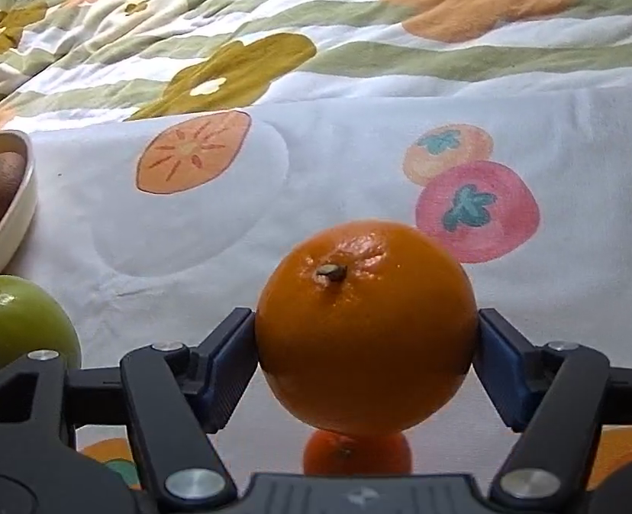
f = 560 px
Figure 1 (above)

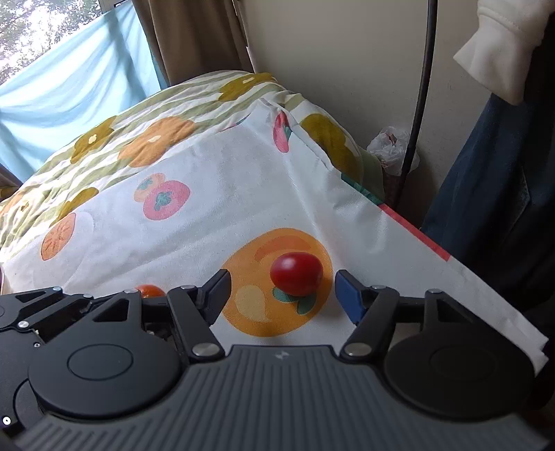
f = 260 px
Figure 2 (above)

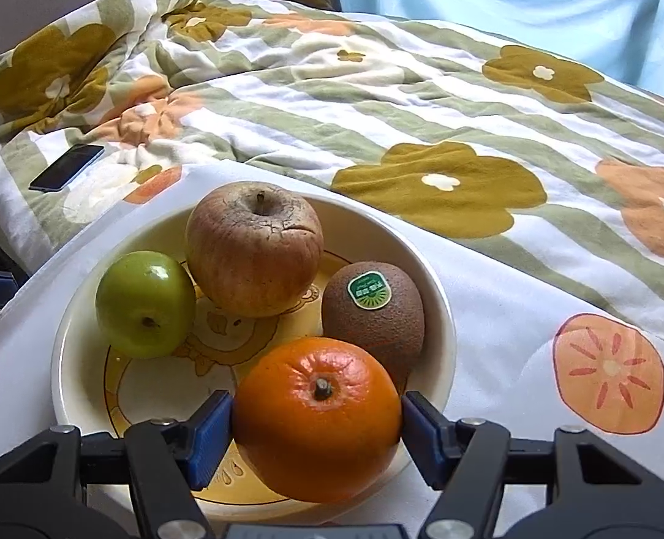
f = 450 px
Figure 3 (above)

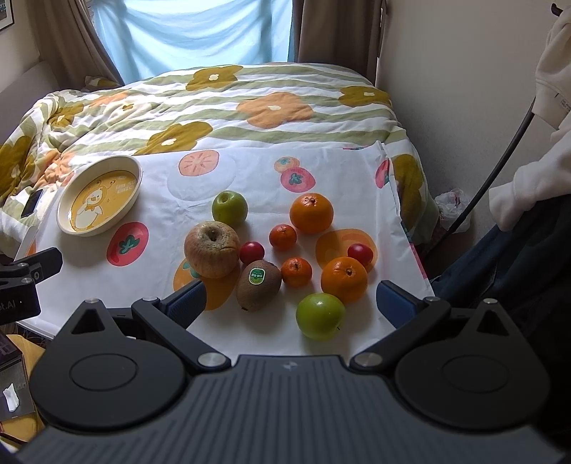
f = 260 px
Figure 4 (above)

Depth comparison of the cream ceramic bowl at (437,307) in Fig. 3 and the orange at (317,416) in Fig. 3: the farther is the cream ceramic bowl.
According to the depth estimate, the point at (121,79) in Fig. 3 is 82.1 centimetres from the camera.
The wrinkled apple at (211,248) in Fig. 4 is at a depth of 30.1 centimetres.
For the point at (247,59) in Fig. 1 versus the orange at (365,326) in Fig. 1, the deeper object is the point at (247,59) in Fig. 1.
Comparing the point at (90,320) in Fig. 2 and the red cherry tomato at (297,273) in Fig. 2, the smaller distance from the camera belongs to the point at (90,320) in Fig. 2.
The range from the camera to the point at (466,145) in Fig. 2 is 28.7 centimetres.
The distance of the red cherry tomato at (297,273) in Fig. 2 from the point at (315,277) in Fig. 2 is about 1.2 centimetres.
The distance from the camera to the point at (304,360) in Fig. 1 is 12.3 centimetres.
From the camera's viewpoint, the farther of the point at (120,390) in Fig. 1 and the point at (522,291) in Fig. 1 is the point at (522,291) in Fig. 1.
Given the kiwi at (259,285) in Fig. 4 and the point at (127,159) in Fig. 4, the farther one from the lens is the point at (127,159) in Fig. 4.
